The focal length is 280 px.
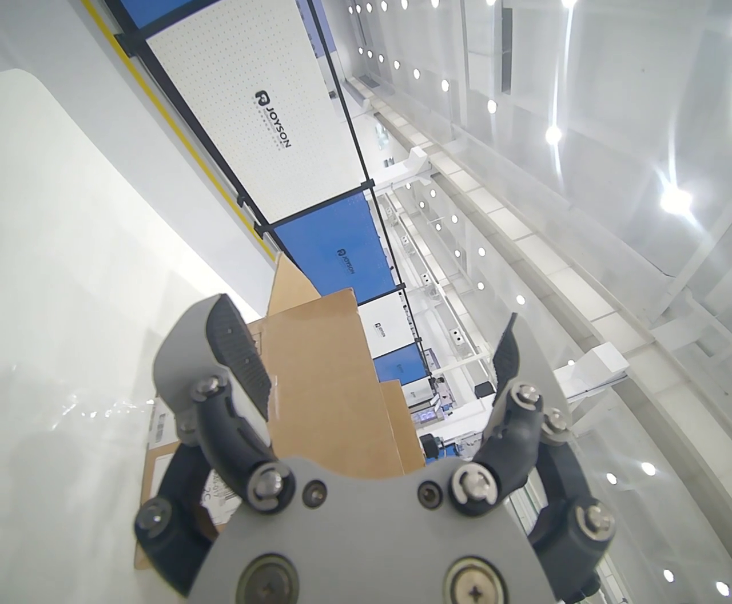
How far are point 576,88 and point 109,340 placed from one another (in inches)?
385.19

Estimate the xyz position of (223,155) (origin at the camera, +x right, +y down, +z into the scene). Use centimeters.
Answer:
(-116.8, -113.0, 205.0)

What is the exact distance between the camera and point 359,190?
8.224 feet

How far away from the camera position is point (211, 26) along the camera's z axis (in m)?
1.52

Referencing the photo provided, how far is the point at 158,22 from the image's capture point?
144.0cm

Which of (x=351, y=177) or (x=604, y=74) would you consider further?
(x=604, y=74)

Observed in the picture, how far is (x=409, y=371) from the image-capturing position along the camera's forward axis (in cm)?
523.4

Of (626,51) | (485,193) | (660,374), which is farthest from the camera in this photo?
(485,193)

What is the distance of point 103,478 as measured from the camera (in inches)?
9.57

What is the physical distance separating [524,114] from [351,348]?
1072.2 cm

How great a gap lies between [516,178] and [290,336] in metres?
10.83

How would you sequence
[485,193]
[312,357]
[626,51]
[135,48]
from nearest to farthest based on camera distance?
[312,357]
[135,48]
[626,51]
[485,193]

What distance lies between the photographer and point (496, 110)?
28.950ft

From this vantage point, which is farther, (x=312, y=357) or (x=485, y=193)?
(x=485, y=193)

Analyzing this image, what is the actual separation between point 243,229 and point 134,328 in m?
2.18

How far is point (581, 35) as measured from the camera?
5.67m

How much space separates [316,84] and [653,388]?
889.4 centimetres

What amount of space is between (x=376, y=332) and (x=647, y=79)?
25.294 feet

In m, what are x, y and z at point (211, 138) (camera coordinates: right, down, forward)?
(-1.205, -1.210, 1.952)

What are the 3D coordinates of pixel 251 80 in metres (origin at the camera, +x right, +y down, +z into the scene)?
(-0.834, -1.495, 1.771)

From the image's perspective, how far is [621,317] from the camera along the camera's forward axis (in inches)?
275.82

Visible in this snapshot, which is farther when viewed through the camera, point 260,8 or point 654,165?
point 654,165

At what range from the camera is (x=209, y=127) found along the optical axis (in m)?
1.90
